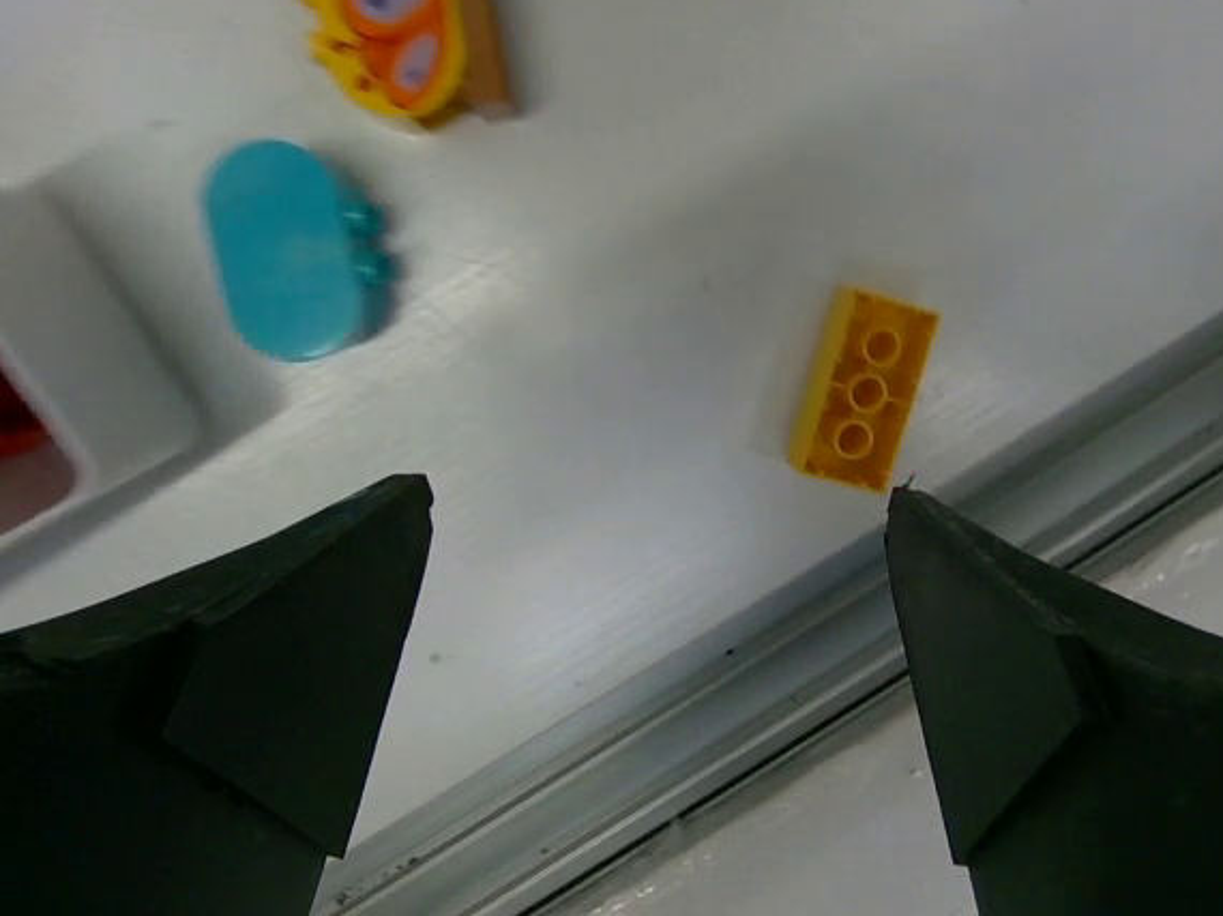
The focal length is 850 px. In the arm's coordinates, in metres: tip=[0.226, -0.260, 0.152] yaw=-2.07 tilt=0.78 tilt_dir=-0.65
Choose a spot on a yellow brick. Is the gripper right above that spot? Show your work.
Yellow brick: at (865, 385)
Where the gripper would land: (610, 410)
Error right in the picture ≈ 0.084 m
Error up in the picture ≈ 0.011 m
Picture right, in the arm's axes = (cos(yaw), sin(yaw)) = (cos(-2.07), sin(-2.07)) = (-0.479, -0.878)
Picture up, in the arm's axes = (-sin(yaw), cos(yaw)) = (0.878, -0.479)
Move = error right × picture right + error up × picture up = 0.084 × (-0.479, -0.878) + 0.011 × (0.878, -0.479) = (-0.031, -0.079) m
New position = tip + move = (0.226, -0.260) + (-0.031, -0.079) = (0.195, -0.339) m
Length of the move = √((-0.031)² + (-0.079)²) = 0.085 m
Lined up (within 0.02 m)? 0.085 ≥ 0.02, so no
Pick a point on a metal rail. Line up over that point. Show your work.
Metal rail: at (752, 670)
Where the gripper would land: (610, 410)
Error right in the picture ≈ 0.053 m
Error up in the picture ≈ -0.100 m
Picture right, in the arm's axes = (cos(yaw), sin(yaw)) = (cos(-2.07), sin(-2.07)) = (-0.479, -0.878)
Picture up, in the arm's axes = (-sin(yaw), cos(yaw)) = (0.878, -0.479)
Move = error right × picture right + error up × picture up = 0.053 × (-0.479, -0.878) + (-0.100) × (0.878, -0.479) = (-0.113, 0.001) m
New position = tip + move = (0.226, -0.260) + (-0.113, 0.001) = (0.113, -0.259) m
Length of the move = √((-0.113)² + 0.001²) = 0.113 m
Lined up to begin with (within 0.02 m)? 0.113 ≥ 0.02, so no
